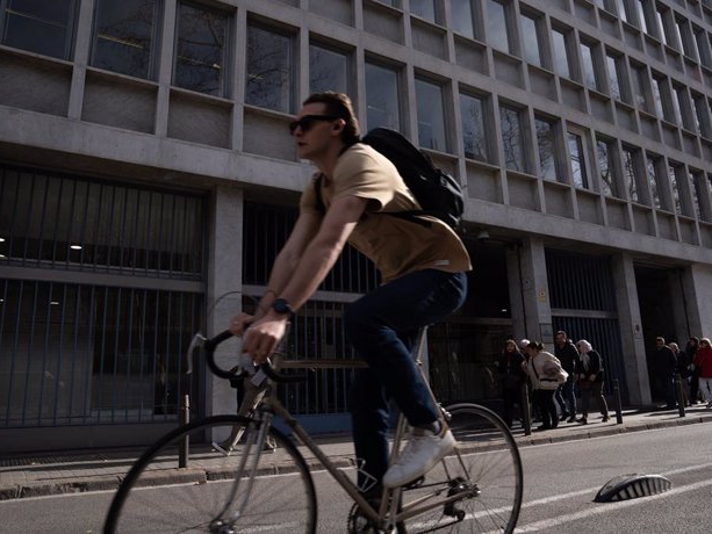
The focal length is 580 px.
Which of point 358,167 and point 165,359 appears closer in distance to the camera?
point 358,167

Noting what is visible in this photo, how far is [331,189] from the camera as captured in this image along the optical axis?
246 cm

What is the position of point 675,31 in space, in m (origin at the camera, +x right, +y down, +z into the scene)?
(12.46, -9.17, 22.68)

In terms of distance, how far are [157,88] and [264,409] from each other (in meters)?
9.76

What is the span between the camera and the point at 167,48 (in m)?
10.8

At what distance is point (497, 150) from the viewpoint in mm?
15105

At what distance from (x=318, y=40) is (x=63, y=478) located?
10221 millimetres

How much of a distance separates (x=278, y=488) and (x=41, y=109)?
31.0ft

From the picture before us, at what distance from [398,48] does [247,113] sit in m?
4.57

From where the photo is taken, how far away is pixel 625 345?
1721cm

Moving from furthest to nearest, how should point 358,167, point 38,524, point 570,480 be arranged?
point 570,480 > point 38,524 > point 358,167

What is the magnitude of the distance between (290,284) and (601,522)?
2.87 metres

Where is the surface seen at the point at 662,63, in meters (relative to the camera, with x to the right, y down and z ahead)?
(11.31, -7.52, 21.45)

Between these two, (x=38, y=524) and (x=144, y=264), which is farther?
(x=144, y=264)

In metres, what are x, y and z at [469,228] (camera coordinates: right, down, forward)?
(2.82, -0.96, 14.34)

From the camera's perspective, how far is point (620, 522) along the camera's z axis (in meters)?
3.62

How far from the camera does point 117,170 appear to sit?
32.9 feet

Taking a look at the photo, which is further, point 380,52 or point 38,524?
point 380,52

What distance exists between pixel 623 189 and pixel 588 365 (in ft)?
25.7

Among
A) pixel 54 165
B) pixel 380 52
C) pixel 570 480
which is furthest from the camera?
pixel 380 52

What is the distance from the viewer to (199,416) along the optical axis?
10412 mm

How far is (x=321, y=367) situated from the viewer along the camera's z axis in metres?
2.42

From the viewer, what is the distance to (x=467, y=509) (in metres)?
2.75
